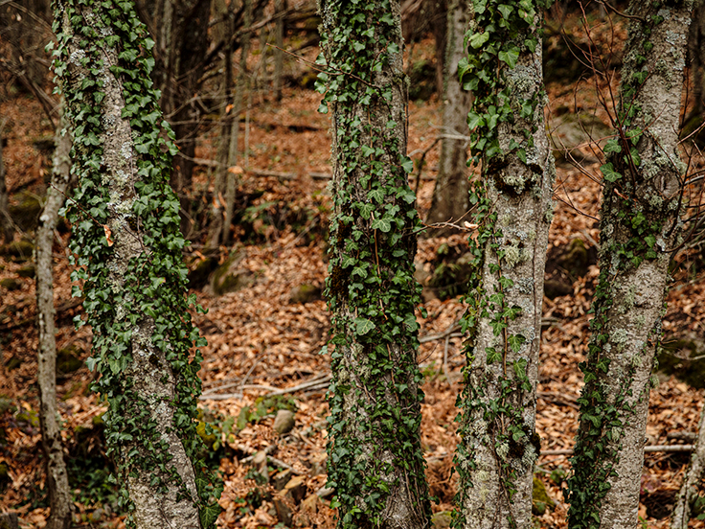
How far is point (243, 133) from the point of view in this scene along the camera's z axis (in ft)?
48.2

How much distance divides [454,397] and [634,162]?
13.0 ft

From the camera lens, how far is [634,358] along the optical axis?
336 cm

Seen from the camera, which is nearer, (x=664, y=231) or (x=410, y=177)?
(x=664, y=231)

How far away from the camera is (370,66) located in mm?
3389

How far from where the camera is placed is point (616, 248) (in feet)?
11.3

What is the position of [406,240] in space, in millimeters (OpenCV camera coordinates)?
(423, -191, 3595)

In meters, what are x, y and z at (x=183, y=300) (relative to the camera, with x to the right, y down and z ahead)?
(-1.35, 0.29, 3.65)

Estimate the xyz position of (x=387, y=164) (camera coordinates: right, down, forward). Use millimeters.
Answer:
(266, -762, 3495)

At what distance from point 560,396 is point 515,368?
3665mm

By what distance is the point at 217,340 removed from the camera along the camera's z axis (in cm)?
849

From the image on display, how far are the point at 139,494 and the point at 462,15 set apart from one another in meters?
8.30

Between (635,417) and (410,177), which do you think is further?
(410,177)

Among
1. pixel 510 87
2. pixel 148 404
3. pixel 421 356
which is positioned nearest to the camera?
pixel 510 87

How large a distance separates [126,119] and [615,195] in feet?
12.2

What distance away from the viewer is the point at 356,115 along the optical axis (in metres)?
3.45

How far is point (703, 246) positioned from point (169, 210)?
23.7ft

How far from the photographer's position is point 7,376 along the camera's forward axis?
8.69m

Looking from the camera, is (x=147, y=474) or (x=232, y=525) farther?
(x=232, y=525)

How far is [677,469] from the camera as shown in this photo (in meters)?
4.97

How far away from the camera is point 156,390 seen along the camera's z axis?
346cm

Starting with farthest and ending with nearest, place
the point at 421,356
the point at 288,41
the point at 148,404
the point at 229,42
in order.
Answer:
the point at 288,41 > the point at 229,42 > the point at 421,356 > the point at 148,404

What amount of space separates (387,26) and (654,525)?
17.3 ft
